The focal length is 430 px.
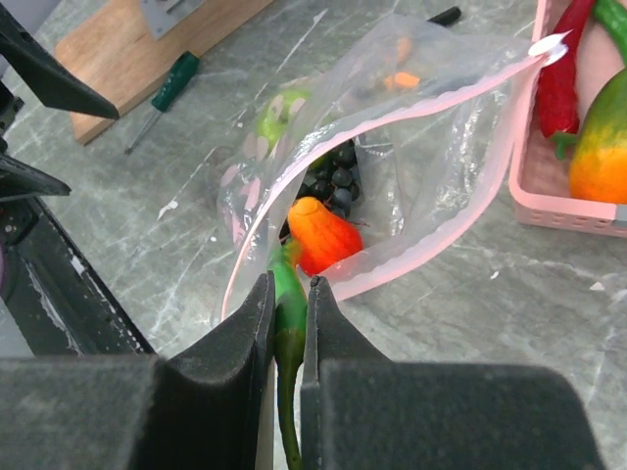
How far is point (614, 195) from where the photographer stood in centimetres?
29.8

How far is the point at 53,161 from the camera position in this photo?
62.4 cm

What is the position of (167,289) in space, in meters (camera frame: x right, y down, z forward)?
(-0.166, 0.061, 0.480)

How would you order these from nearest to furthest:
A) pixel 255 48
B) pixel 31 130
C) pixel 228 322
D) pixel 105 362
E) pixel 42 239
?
pixel 105 362
pixel 228 322
pixel 255 48
pixel 42 239
pixel 31 130

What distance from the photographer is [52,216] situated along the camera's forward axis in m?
0.598

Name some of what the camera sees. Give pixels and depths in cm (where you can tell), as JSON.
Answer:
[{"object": "green-handled screwdriver", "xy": [174, 82], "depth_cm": 54.8}, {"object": "clear bag", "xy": [448, 166]}]

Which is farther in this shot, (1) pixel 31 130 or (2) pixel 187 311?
(1) pixel 31 130

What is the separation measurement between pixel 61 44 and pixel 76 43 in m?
0.036

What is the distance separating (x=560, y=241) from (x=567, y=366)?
9.9 centimetres

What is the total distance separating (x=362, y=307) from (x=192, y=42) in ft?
1.397

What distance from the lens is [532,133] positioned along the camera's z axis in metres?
0.376

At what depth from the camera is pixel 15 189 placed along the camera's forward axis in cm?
31.9

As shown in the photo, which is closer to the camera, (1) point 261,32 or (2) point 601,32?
(2) point 601,32

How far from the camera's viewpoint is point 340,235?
356 mm

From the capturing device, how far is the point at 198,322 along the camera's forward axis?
0.452 m

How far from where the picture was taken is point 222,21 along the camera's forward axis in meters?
0.562

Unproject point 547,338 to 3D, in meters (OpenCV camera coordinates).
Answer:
(0.184, 0.081, 0.333)

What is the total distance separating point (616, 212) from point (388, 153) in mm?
211
